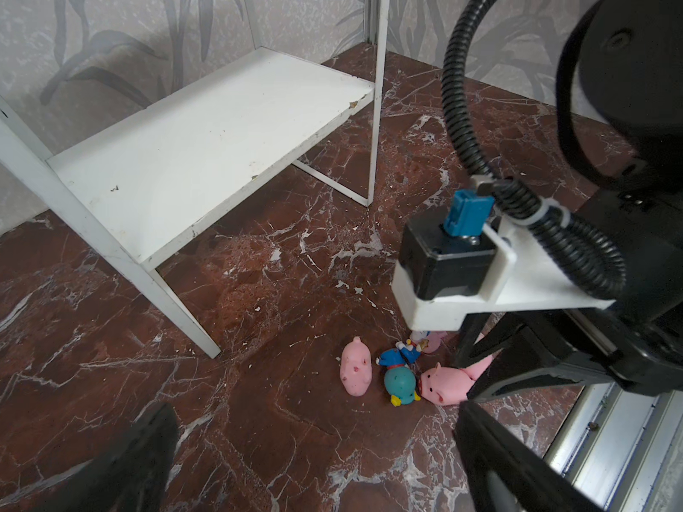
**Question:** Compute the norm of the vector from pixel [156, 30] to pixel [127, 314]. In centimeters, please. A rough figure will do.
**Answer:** 47 cm

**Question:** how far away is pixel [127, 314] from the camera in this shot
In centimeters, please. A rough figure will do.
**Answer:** 35 cm

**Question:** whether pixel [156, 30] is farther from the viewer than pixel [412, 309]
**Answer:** Yes

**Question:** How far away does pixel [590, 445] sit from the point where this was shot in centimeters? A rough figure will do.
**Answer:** 27 cm

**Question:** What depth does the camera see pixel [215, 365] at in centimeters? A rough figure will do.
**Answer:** 31 cm

